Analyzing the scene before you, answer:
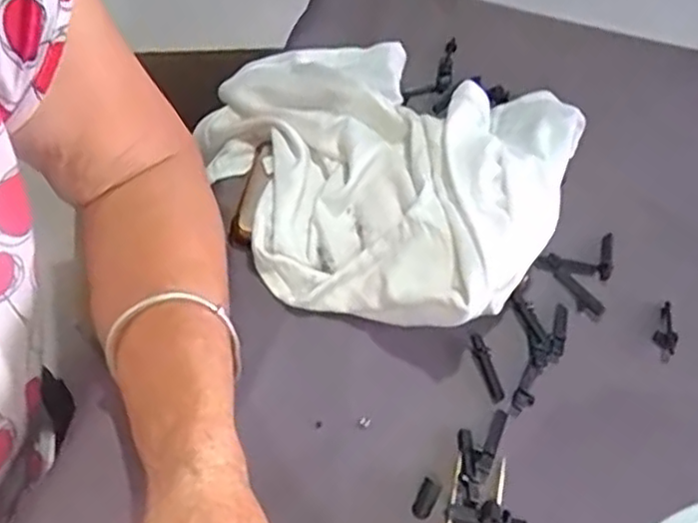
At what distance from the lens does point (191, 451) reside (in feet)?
0.85

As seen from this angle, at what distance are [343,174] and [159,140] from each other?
10.2cm

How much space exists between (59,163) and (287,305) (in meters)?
0.13

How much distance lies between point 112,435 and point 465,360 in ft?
0.57

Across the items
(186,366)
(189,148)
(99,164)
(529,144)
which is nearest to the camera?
(186,366)

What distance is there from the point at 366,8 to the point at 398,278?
0.916 feet

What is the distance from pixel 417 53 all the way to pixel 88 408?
0.34 meters

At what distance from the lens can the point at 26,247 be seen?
0.31 m

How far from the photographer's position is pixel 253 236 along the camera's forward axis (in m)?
0.39

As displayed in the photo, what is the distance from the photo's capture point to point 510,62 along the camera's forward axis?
0.70 meters

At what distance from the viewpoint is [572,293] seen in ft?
1.31

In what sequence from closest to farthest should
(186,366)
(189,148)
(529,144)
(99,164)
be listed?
(186,366) → (99,164) → (189,148) → (529,144)

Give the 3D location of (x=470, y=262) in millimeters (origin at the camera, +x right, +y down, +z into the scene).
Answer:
(59, 1, 345)

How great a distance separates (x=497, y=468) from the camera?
0.33 metres

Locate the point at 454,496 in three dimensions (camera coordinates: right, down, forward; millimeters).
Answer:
(47, 106, 321)

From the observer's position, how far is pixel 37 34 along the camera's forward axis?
0.27m

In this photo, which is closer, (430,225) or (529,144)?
(430,225)

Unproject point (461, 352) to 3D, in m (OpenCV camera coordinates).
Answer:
(0.058, 0.047, 0.371)

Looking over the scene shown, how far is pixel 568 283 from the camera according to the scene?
0.40 meters

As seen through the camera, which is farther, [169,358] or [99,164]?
[99,164]

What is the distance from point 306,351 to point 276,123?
144 mm

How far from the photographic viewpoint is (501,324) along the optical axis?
0.38 meters

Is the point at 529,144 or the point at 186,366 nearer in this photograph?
the point at 186,366
